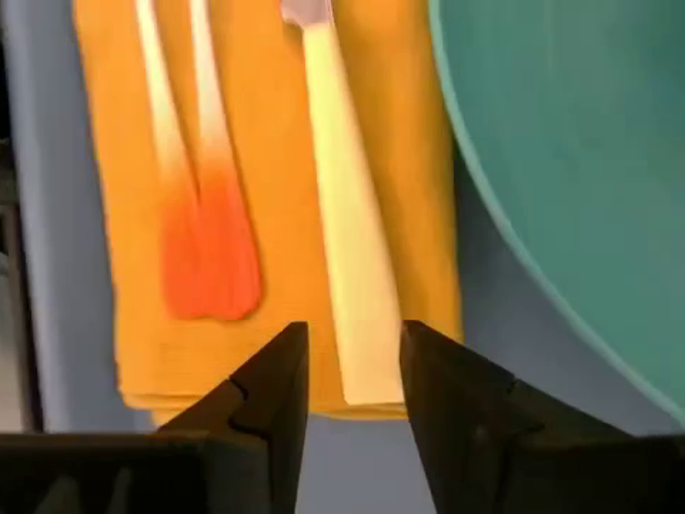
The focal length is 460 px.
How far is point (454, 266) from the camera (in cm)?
12.9
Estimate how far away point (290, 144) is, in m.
0.14
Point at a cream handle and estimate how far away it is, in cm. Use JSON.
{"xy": [360, 273], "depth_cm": 13.0}
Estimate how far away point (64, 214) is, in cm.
16.3
